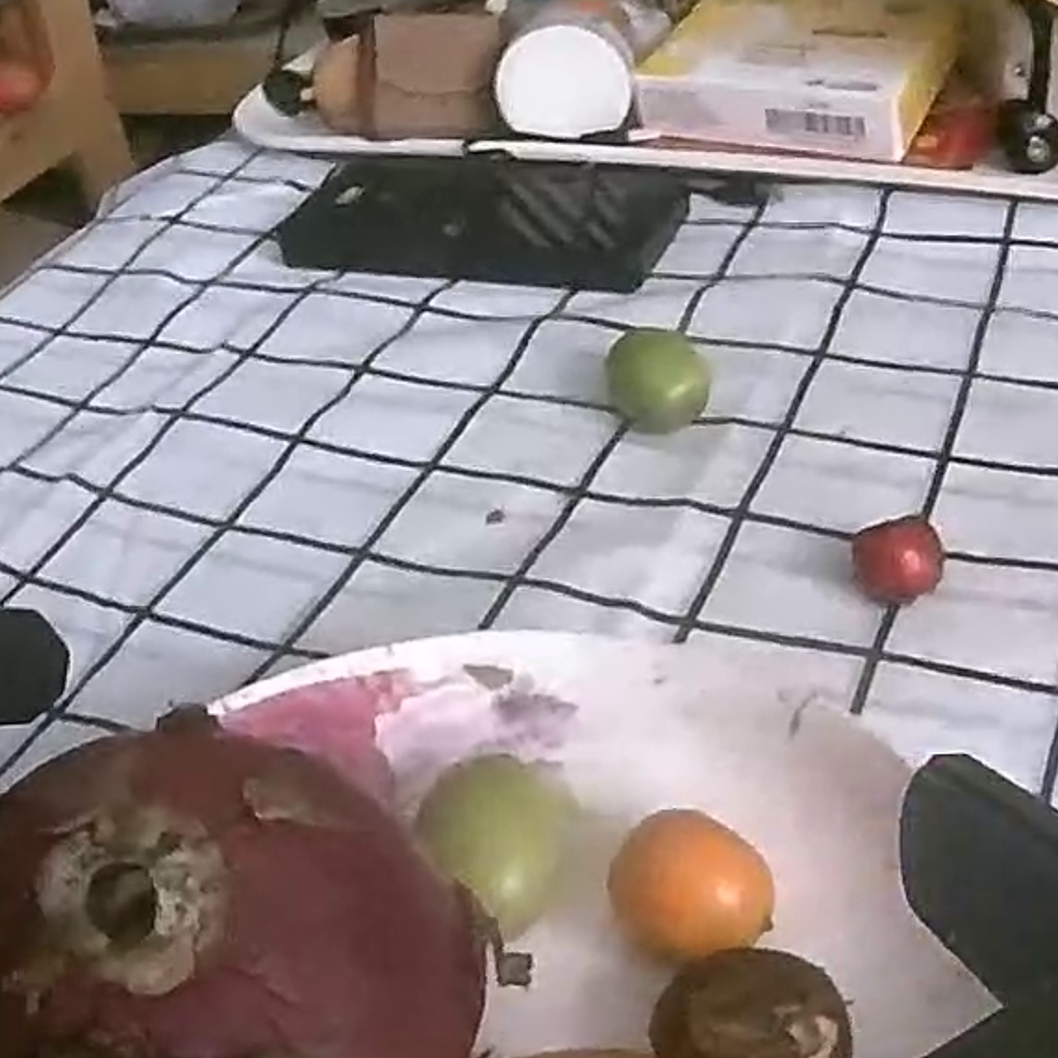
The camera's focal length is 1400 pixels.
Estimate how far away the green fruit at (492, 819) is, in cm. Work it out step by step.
Physical size: about 3.0 cm
Opposite edges: (446, 772), (555, 883)
Size in pixels = sqrt((555 - 446)^2 + (883 - 772)^2) = 156 px
Depth = focal length * physical size / size in pixels = 1400 * 3.0 / 156 = 26.9 cm
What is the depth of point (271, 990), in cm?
14.9
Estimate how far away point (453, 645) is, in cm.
29.0
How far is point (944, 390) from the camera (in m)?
0.38
